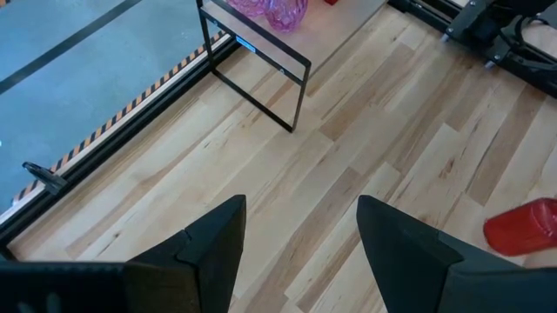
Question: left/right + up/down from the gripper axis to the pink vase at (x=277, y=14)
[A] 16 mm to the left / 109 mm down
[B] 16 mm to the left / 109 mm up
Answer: [B] 16 mm to the left / 109 mm up

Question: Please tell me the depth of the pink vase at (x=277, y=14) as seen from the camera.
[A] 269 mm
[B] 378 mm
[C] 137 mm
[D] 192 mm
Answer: [B] 378 mm

